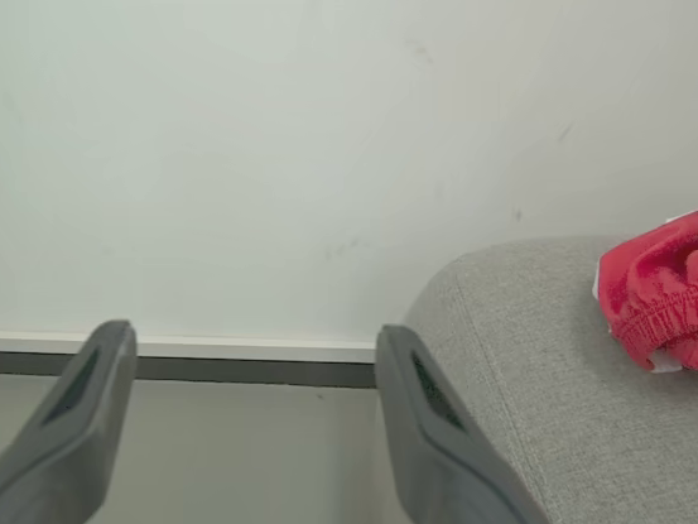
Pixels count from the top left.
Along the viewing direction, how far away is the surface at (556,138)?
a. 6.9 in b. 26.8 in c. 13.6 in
b.
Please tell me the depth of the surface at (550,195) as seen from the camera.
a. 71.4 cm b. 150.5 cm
a.
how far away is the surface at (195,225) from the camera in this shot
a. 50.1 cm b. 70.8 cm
b.
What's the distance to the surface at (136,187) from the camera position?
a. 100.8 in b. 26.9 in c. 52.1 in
b.
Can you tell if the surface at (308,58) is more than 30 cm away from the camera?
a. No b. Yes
b.
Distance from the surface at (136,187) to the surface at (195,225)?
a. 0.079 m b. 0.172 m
a.
